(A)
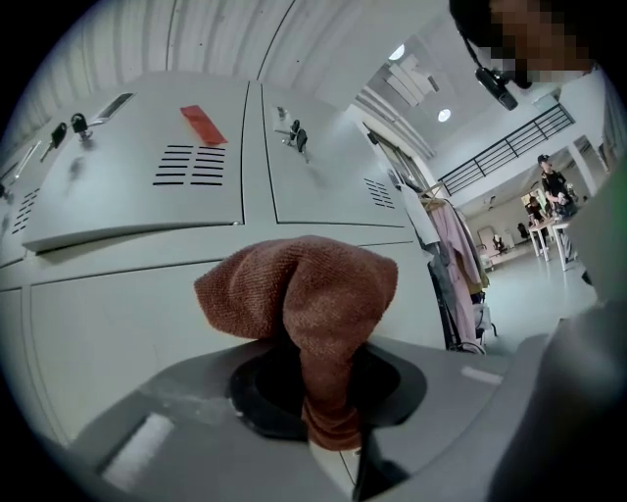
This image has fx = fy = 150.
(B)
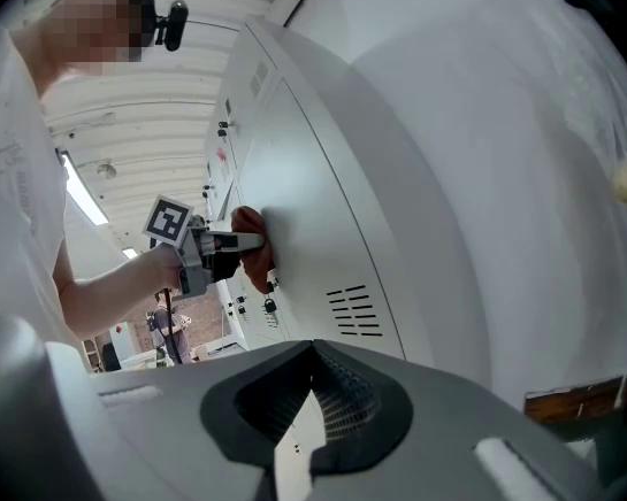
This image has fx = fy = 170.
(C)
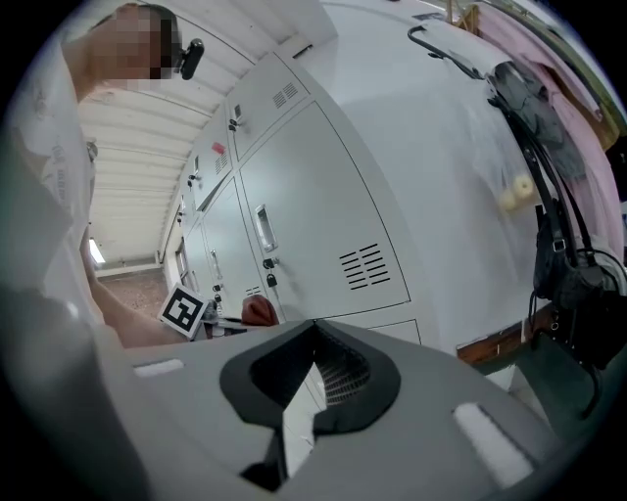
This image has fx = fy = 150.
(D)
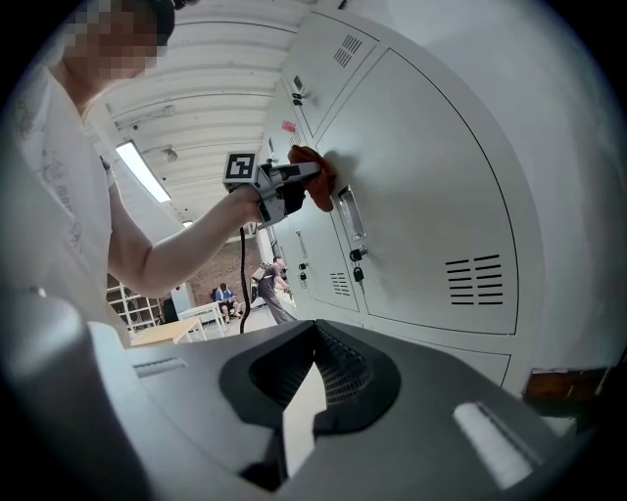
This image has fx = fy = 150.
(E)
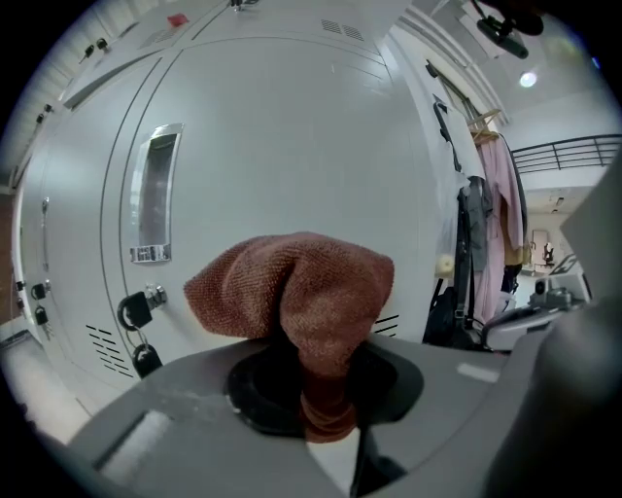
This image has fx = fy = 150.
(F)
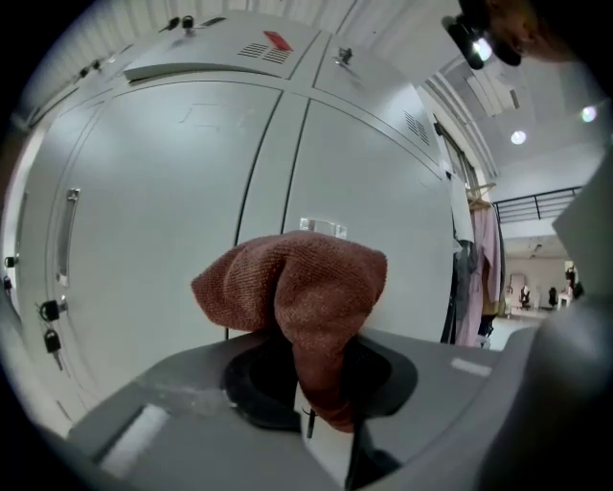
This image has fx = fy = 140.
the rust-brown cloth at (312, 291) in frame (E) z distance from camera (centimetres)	6
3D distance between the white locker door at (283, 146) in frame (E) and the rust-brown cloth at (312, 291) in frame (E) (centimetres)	9
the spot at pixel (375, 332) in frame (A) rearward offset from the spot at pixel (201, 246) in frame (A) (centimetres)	5
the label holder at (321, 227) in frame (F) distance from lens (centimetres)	11
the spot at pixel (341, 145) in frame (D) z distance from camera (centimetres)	25
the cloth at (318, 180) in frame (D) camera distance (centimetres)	29
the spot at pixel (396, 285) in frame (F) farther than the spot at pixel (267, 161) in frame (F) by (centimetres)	4
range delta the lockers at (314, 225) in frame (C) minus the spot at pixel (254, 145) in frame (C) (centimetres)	-6
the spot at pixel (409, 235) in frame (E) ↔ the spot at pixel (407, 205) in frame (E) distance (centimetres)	3
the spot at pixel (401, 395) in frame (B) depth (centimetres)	5
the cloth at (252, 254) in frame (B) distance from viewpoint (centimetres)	30
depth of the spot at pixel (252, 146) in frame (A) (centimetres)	15
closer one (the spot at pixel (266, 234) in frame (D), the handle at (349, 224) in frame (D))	handle at (349, 224) in frame (D)
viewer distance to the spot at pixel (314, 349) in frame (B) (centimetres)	9
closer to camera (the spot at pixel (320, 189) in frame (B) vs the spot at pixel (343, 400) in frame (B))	spot at pixel (343, 400) in frame (B)
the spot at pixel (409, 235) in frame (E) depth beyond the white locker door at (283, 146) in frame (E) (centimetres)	3
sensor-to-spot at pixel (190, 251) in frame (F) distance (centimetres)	8
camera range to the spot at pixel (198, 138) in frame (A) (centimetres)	11
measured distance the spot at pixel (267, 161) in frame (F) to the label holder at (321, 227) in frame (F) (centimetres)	7
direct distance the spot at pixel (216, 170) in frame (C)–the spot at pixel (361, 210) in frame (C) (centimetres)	49
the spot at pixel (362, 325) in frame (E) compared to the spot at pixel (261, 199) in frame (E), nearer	spot at pixel (362, 325) in frame (E)
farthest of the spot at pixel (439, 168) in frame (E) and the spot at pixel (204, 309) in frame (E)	spot at pixel (439, 168) in frame (E)
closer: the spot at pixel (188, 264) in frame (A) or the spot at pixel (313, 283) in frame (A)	spot at pixel (313, 283) in frame (A)
